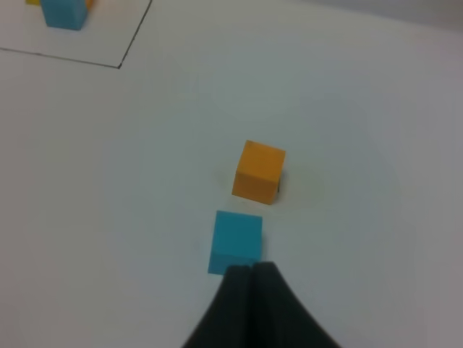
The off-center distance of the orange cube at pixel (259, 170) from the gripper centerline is 30 mm to the right.
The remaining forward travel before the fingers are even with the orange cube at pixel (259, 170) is 273 mm.
